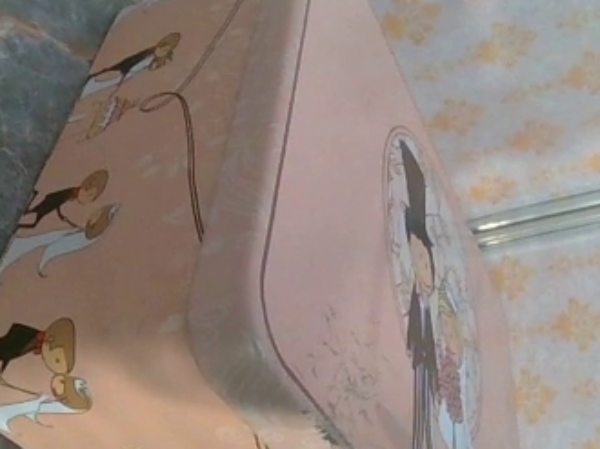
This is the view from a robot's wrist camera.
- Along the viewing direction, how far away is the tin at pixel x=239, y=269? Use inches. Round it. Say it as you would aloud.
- five inches
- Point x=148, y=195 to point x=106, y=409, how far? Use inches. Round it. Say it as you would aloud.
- two inches
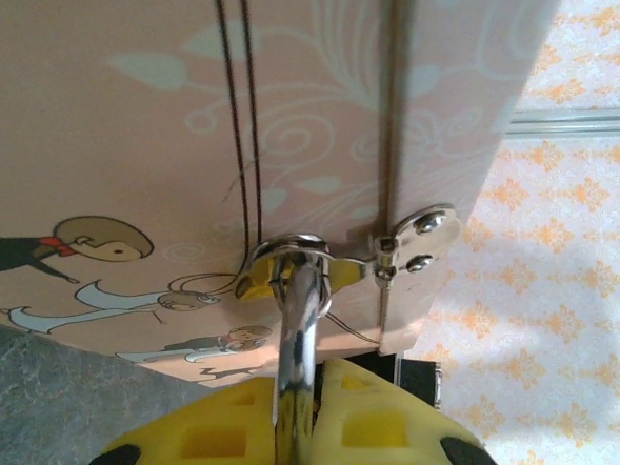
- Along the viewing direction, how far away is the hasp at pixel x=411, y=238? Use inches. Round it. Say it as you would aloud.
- three inches
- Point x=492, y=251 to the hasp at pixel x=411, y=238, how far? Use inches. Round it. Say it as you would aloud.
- twenty-seven inches
